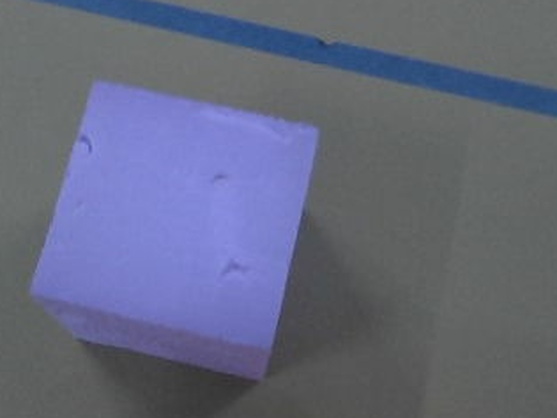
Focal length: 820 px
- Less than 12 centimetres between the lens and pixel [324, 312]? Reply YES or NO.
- NO
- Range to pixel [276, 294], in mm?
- ~199 millimetres
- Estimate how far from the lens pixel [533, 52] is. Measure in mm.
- ~290 millimetres
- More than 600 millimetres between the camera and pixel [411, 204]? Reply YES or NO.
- NO
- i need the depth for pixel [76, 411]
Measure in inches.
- ~9.7 inches
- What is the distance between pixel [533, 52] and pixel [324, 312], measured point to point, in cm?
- ~11.7 centimetres
